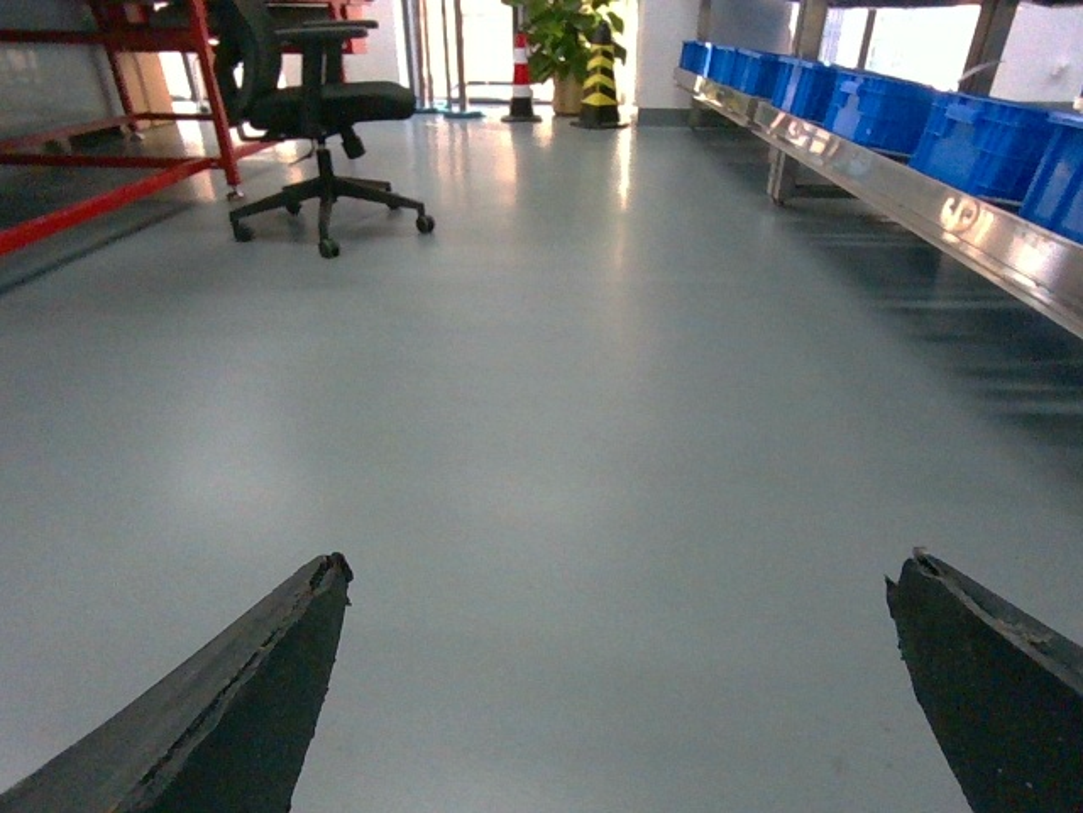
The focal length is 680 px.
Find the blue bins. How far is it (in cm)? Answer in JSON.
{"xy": [914, 119], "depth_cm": 157.9}
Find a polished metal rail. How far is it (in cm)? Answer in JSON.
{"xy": [948, 212], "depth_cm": 124.3}
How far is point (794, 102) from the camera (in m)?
2.10
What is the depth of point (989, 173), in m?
1.23
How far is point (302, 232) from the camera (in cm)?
231.5
